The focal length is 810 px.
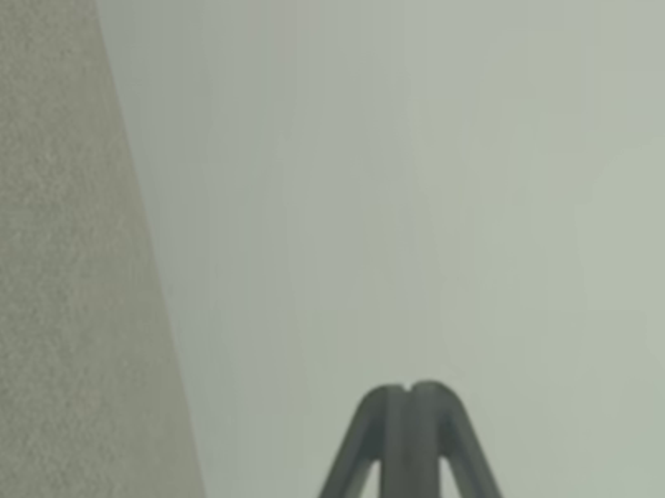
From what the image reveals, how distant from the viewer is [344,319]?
2.287 ft

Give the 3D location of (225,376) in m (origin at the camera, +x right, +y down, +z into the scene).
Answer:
(-0.097, 0.116, 0.742)

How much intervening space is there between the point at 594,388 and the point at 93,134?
515mm

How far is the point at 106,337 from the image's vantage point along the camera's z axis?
1.113 ft

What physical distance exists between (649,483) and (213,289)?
0.45 meters

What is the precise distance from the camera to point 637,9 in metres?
0.55

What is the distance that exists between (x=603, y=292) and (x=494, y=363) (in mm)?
115

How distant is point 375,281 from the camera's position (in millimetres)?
676

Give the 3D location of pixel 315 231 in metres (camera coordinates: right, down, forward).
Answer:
(-0.012, -0.014, 0.661)

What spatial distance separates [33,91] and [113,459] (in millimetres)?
146

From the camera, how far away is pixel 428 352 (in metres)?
0.70

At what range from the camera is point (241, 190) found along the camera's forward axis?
65.2 centimetres

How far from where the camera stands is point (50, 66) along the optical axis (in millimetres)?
308

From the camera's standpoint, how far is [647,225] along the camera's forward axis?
621mm

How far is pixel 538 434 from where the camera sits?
73.1cm

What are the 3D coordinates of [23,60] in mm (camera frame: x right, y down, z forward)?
(-101, -61, 289)

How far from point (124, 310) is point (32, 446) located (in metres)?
0.09
